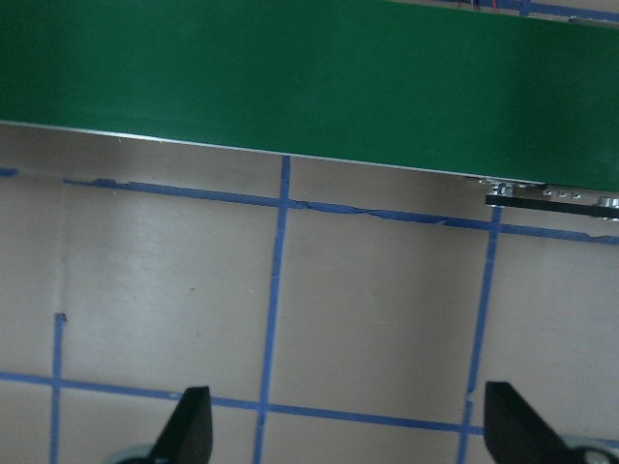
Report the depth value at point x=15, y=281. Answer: 523 mm.
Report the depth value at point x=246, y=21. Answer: 421 mm.
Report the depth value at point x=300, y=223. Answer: 511 mm.
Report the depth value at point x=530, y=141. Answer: 427 mm.
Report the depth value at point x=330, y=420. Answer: 534 mm.
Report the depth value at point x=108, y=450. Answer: 544 mm.
